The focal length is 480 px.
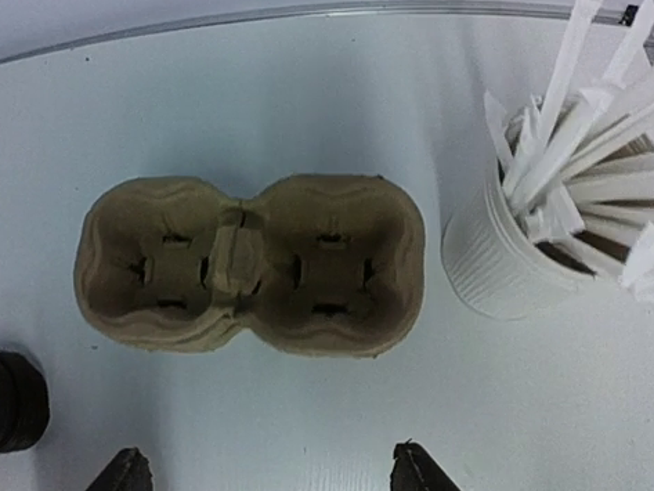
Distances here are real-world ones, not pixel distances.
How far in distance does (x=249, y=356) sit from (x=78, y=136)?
0.27 meters

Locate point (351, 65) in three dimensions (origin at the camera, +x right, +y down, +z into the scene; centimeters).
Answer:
(2.5, -16.5, 41.7)

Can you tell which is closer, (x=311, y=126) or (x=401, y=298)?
(x=401, y=298)

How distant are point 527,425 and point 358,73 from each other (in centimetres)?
32.9

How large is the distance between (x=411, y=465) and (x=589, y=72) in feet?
1.50

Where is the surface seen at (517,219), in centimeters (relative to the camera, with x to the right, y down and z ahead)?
(9.4, -1.2, 22.1)

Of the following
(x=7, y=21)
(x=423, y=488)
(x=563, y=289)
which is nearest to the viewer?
(x=423, y=488)

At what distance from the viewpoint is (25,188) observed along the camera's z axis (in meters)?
0.40

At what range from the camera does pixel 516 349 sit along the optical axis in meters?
0.34

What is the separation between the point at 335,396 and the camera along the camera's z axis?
0.34 meters

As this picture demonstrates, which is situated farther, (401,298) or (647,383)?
(647,383)

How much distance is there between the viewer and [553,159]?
7.18 inches

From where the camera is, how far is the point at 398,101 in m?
0.40

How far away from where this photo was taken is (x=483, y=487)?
1.038 ft

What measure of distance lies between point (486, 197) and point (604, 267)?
3.06 inches

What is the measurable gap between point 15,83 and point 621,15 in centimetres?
70.4

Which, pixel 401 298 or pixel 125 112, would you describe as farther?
pixel 125 112

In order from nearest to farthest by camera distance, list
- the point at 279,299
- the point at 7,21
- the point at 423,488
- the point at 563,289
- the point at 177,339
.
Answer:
the point at 423,488 → the point at 563,289 → the point at 177,339 → the point at 279,299 → the point at 7,21

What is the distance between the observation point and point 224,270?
0.860 feet

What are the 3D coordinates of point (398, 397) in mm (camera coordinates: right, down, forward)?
(55, 112, 339)

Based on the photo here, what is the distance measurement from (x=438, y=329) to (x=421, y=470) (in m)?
0.28

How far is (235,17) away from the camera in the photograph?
446mm

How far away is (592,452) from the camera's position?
0.32 m
